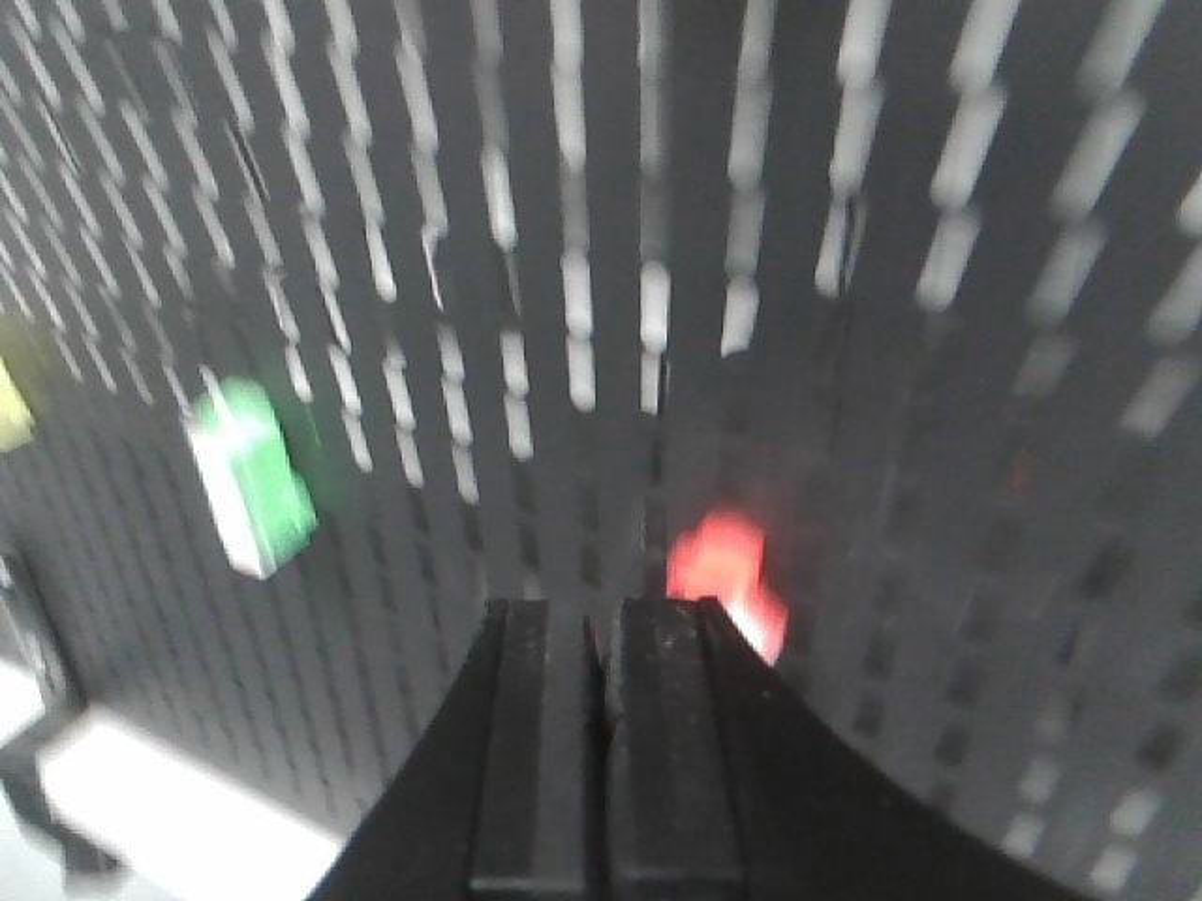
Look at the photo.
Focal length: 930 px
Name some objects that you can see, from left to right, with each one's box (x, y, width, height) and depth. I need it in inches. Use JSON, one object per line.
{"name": "black metal stand", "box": [0, 552, 124, 330], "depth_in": 15.1}
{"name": "red object", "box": [669, 511, 120, 153], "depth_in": 7.6}

